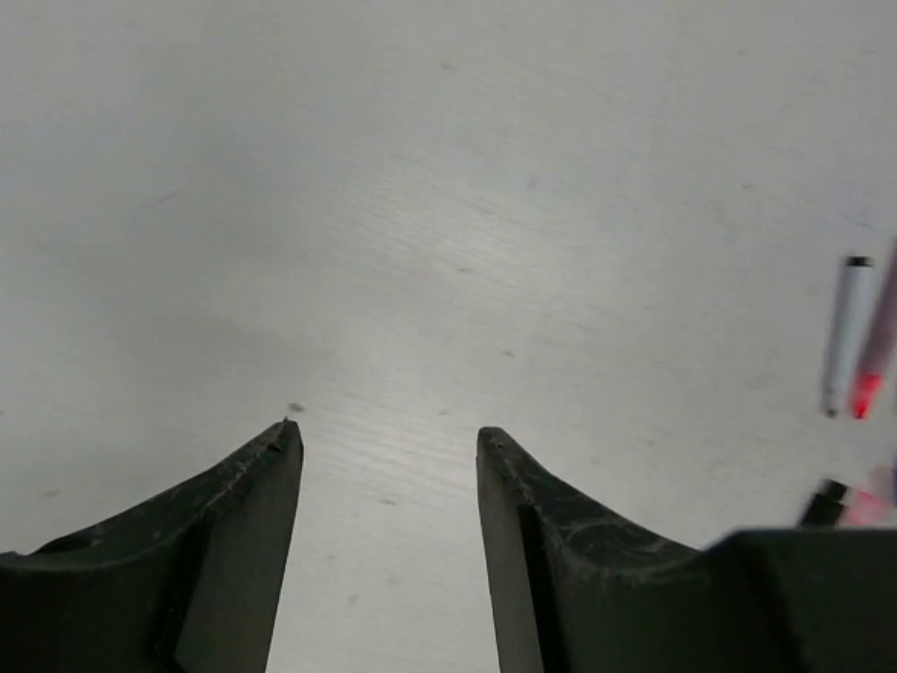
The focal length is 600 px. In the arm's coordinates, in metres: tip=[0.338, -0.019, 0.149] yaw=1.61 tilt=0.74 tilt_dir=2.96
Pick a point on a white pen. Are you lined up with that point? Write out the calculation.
White pen: pixel (847, 313)
Where the gripper would land if it went straight down: (342, 358)
Offset right in the image ≈ 0.273 m
Offset up in the image ≈ 0.019 m
Image right, in the arm's axes = (cos(yaw), sin(yaw)) = (cos(1.61), sin(1.61)) = (-0.039, 0.999)
Image up, in the arm's axes = (-sin(yaw), cos(yaw)) = (-0.999, -0.039)
Move = offset right × image right + offset up × image up = 0.273 × (-0.039, 0.999) + 0.019 × (-0.999, -0.039) = (-0.030, 0.272) m
Target = tip + move = (0.338, -0.019) + (-0.030, 0.272) = (0.308, 0.253) m
Length of the move = √((-0.030)² + 0.272²) = 0.274 m
Lined up (within 0.02 m)? 0.274 ≥ 0.02, so no
